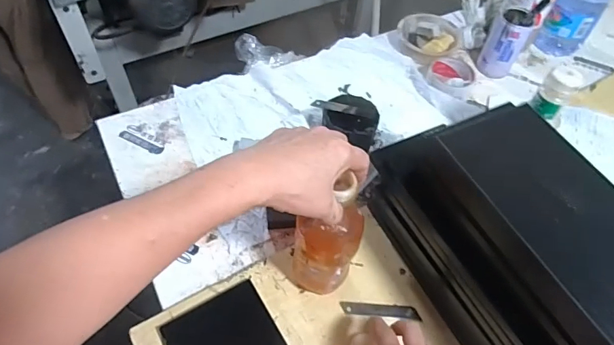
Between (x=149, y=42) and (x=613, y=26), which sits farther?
(x=149, y=42)

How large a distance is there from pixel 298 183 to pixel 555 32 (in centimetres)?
77.0

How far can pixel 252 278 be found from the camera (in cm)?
54.7

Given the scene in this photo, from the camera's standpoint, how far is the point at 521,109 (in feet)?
1.460

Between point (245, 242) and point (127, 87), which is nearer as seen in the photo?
point (245, 242)

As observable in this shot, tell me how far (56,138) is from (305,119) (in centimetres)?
145.2

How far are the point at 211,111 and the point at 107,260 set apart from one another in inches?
19.83

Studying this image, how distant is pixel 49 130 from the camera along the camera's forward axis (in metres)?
1.753

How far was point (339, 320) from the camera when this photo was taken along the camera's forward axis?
0.529 meters

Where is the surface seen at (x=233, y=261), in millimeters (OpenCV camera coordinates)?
(-100, 122, 579)

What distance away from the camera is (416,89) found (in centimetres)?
80.9

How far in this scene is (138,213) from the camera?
0.277m

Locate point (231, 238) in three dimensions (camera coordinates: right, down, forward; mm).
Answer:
(-106, 93, 598)

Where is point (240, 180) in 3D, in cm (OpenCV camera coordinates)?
(-4.9, 0.6, 30.8)

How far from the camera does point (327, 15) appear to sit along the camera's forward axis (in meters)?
2.173

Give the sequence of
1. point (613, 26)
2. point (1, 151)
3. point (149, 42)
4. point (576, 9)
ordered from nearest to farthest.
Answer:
point (576, 9)
point (613, 26)
point (149, 42)
point (1, 151)

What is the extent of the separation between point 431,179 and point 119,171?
1.558 ft

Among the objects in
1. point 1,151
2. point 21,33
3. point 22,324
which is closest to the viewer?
point 22,324

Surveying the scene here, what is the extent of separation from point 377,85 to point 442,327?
1.450ft

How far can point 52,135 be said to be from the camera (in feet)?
5.724

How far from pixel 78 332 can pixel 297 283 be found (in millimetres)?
321

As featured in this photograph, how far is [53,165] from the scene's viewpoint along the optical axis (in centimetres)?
169.4

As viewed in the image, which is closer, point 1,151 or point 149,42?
point 149,42
